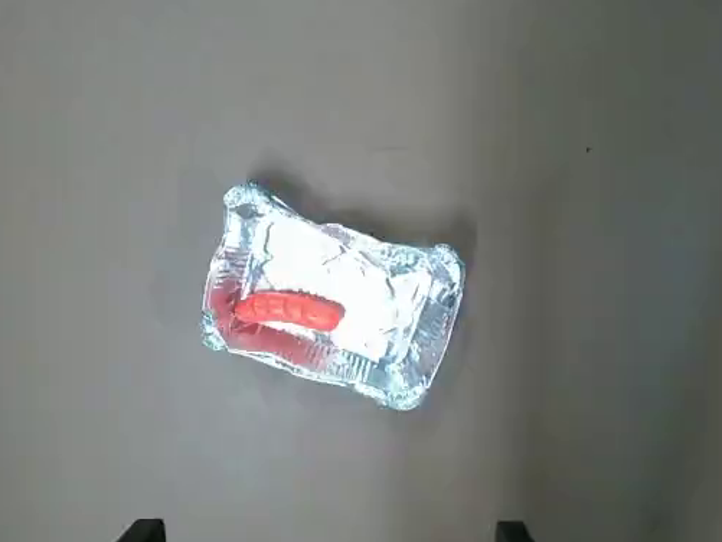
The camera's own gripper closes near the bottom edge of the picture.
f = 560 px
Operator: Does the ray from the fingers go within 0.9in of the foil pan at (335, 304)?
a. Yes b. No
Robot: b
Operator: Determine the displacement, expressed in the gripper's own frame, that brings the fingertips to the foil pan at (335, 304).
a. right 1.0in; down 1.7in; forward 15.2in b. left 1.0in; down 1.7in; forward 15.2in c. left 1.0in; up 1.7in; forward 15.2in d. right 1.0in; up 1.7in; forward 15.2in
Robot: c
